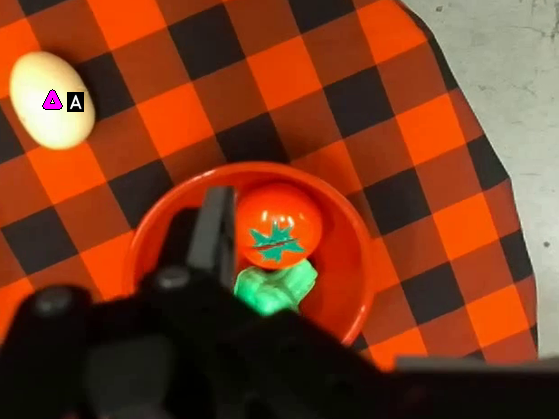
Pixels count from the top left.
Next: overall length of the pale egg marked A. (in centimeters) ~6.3 cm.
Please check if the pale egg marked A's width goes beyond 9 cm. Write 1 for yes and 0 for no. 0
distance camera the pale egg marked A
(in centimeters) ~40.1 cm.
